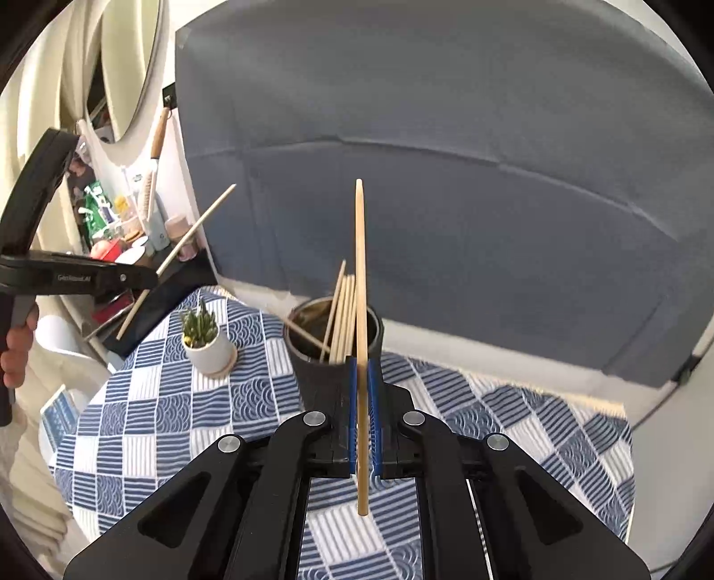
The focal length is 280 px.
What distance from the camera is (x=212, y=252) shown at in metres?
0.610

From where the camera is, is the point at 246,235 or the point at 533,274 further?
the point at 246,235

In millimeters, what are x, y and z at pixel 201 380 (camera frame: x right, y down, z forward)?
(-267, 145, 406)

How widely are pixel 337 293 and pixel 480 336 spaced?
284mm

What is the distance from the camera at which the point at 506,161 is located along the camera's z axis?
0.269 metres

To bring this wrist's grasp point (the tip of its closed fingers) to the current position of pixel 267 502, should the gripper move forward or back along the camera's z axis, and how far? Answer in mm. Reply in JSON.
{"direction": "back", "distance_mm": 85}

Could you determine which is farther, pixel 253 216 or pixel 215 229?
pixel 215 229

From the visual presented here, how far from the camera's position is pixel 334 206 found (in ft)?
1.331

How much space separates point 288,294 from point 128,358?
0.398 m

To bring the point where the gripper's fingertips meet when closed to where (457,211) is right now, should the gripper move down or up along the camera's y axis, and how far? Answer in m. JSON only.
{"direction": "up", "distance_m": 0.150}

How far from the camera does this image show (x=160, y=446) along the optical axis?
0.300 metres

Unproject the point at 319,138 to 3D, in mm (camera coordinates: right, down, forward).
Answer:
(-51, -225, 342)

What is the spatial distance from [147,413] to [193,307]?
0.273 metres

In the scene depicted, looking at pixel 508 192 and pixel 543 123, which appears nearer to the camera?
pixel 543 123

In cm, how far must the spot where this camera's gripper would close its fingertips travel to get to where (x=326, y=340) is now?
18.9

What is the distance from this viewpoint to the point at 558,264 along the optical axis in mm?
313

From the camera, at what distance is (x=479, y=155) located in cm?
28.0

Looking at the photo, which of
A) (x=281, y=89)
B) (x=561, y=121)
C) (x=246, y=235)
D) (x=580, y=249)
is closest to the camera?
(x=561, y=121)

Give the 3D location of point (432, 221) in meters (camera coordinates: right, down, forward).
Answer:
(0.107, -0.104, 0.360)

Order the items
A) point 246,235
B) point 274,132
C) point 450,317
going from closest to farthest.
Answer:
point 274,132 → point 450,317 → point 246,235

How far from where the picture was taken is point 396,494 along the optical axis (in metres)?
0.280

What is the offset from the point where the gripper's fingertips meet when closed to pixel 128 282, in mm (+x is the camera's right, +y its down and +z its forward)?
(-182, -48, 34)

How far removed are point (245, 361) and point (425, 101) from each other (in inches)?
18.87

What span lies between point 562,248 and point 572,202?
69 mm

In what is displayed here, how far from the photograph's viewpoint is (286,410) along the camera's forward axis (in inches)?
14.77

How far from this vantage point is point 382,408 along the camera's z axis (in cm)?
8.4

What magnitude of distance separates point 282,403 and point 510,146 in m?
0.472
